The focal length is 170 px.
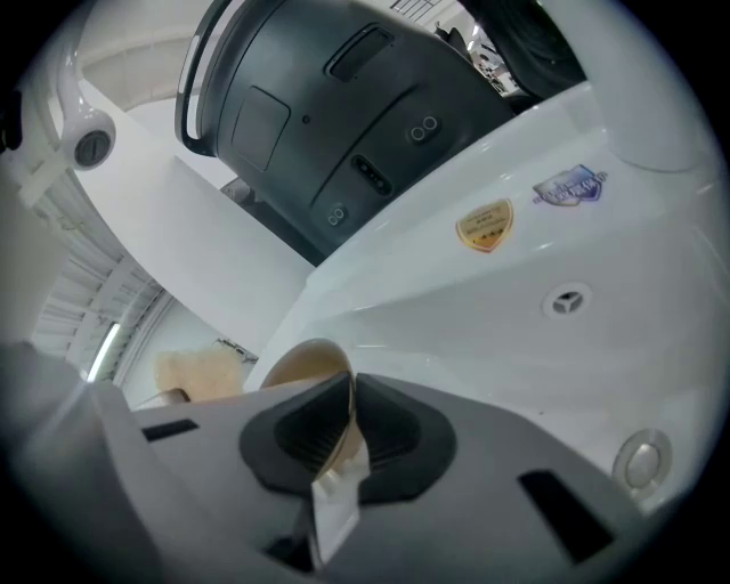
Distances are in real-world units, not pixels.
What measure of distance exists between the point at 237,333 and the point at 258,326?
41 mm

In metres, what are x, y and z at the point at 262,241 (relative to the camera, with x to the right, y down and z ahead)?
(-0.211, -0.109, 0.350)

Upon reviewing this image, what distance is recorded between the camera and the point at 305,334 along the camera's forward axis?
0.240m

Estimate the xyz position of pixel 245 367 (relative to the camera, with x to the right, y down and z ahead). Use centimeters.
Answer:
(-38.6, 27.0, 50.6)

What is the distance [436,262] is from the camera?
0.112 meters

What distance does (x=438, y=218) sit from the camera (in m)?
0.127

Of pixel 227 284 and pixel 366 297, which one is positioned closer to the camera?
pixel 366 297

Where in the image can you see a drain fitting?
(565, 301)

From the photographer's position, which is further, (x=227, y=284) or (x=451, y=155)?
(x=227, y=284)

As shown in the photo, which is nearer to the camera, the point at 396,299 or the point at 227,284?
the point at 396,299

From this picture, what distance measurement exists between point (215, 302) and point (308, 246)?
29.2 centimetres

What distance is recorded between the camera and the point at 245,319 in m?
0.295

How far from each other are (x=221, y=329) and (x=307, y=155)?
0.361 metres

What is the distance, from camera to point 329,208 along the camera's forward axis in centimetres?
34.7

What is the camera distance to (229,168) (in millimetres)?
354

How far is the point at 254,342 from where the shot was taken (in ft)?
0.970

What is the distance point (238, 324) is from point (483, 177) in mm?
398

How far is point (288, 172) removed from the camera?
30.7 cm
